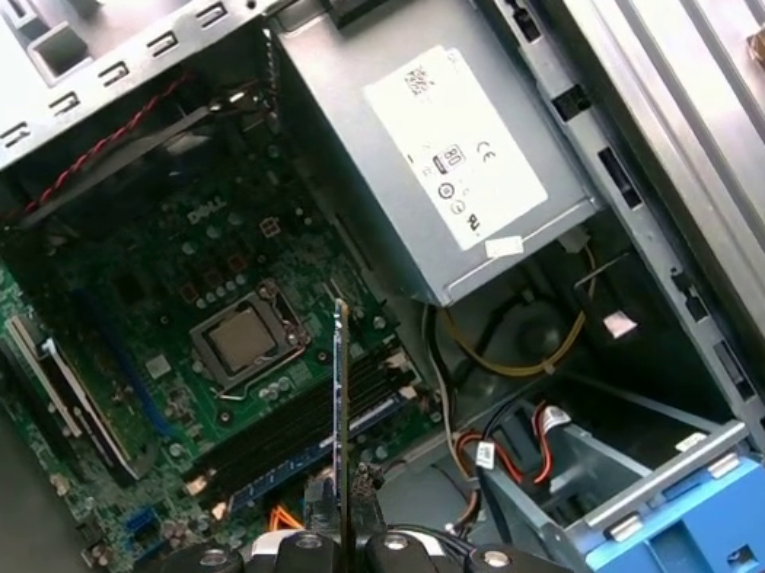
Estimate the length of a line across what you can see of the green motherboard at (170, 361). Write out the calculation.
Physical size ≈ 24.4 cm
Opposite edges: (28, 443), (352, 259)
Apparent size = √((352 − 28)² + (443 − 259)²) = 373 px
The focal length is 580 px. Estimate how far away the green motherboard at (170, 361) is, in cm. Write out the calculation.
Depth = focal length × physical size ÷ apparent size = 580 × 24.4 ÷ 373 = 37.9 cm
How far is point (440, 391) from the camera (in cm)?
38.0
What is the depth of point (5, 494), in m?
0.334
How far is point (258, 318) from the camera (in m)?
0.374
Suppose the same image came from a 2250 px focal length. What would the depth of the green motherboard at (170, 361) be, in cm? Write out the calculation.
Depth = focal length × physical size ÷ apparent size = 2250 × 24.4 ÷ 373 = 147.2 cm
